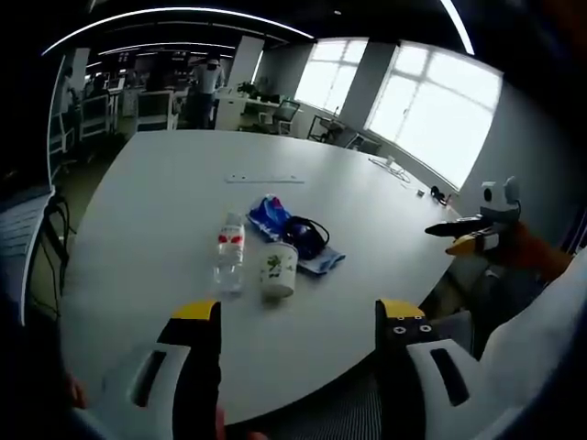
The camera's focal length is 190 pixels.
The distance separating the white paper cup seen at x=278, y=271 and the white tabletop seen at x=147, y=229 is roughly 29.9 centimeters.
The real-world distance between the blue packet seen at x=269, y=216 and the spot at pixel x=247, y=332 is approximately 25.4 centimeters.
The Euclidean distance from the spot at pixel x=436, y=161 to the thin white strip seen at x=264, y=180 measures 237.2 centimeters.
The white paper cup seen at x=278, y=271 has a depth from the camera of 29.9 centimeters.
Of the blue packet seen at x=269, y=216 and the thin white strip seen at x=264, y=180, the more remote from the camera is the thin white strip.
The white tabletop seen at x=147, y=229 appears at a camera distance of 32.1 centimeters.
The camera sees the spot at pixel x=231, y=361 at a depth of 20.4 centimeters.
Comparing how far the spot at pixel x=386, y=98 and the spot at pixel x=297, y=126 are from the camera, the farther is the spot at pixel x=297, y=126.
